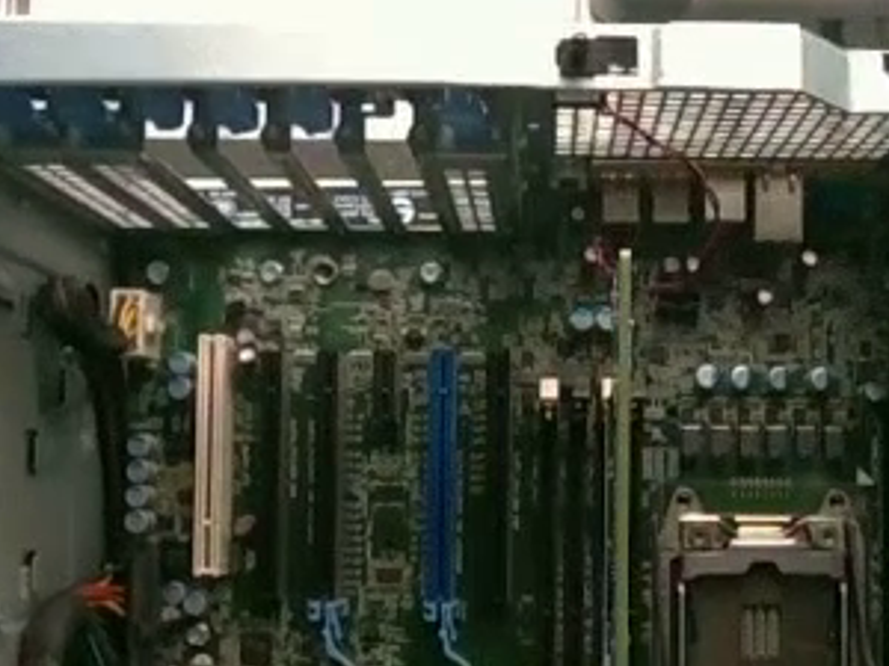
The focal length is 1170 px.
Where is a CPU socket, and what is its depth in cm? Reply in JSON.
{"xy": [757, 593], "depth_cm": 42.5}
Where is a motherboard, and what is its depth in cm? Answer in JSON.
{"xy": [585, 543], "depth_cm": 42.7}
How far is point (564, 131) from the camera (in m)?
0.371
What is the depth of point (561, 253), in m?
0.434
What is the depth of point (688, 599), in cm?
42.4
